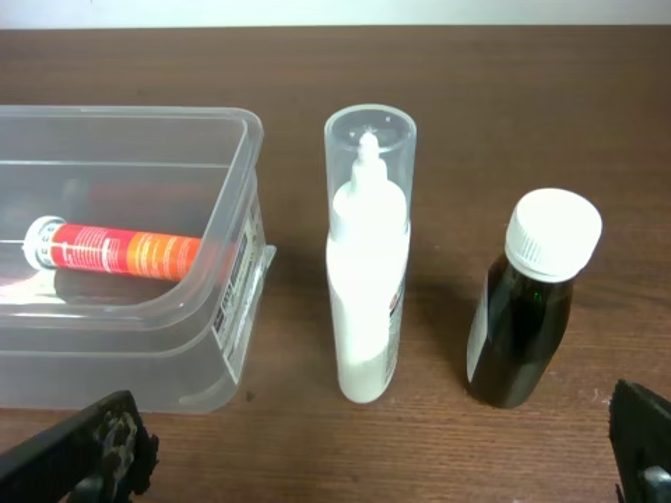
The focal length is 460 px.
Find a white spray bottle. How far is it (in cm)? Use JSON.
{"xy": [371, 130], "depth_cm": 14.9}
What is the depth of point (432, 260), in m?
0.294
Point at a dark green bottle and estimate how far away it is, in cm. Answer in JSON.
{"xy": [554, 228], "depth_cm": 15.4}
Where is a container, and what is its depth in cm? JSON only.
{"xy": [35, 337], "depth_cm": 16.8}
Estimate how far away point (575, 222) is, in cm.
15.5
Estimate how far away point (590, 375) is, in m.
0.236
